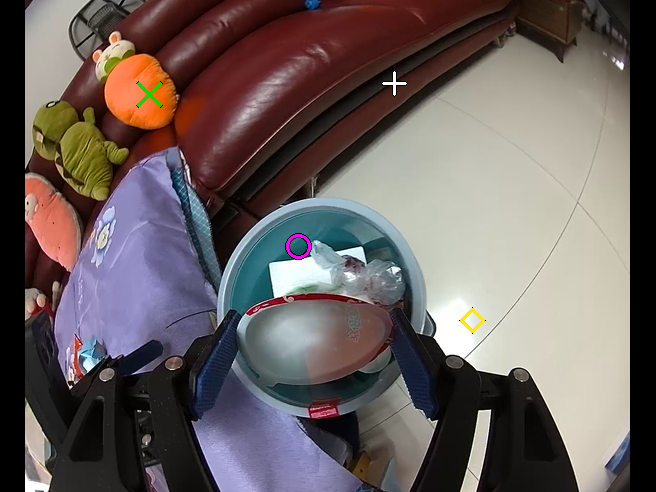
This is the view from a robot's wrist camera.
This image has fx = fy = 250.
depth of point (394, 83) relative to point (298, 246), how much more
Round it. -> ~10 inches
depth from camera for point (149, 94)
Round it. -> ~21 inches
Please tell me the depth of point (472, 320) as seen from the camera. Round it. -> ~21 inches
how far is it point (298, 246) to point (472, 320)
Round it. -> ~19 inches
